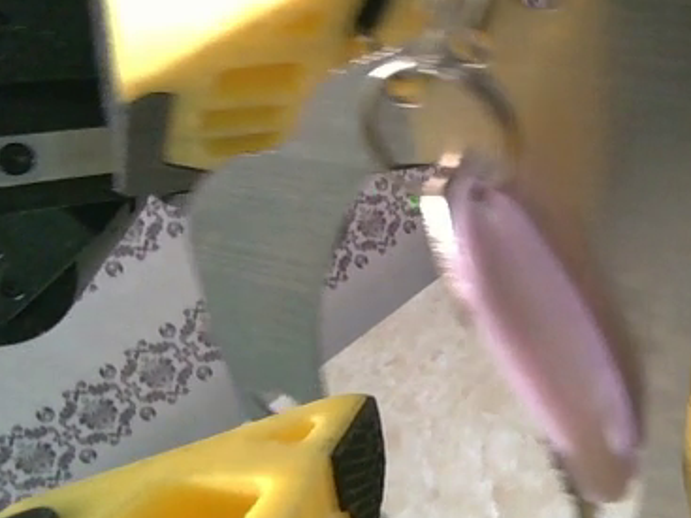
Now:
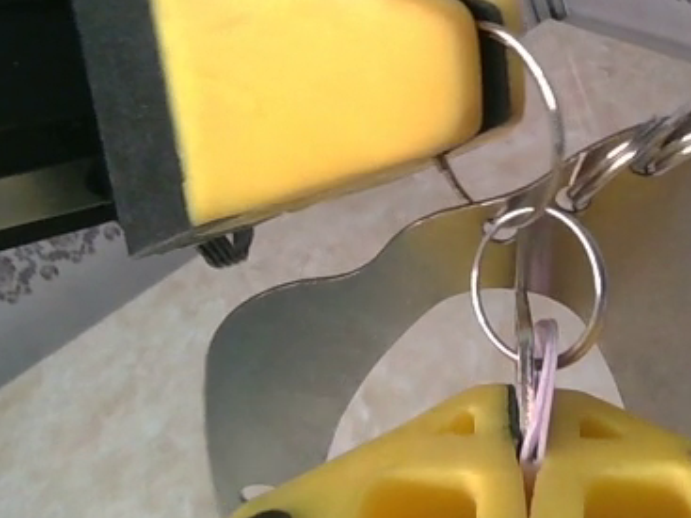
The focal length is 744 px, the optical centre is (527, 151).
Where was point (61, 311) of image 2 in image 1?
[214, 411]
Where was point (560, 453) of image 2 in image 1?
moved
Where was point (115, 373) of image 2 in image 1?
hidden
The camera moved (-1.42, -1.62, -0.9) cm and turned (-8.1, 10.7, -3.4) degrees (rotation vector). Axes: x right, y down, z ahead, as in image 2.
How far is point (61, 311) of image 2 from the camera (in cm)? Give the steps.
Match in image 1: (214, 411)
Lens distortion: too large to triangulate
Depth ≈ 67.3 cm
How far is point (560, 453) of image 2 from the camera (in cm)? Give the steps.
Match in image 1: it moved, so can't triangulate
Depth ≈ 7.4 cm
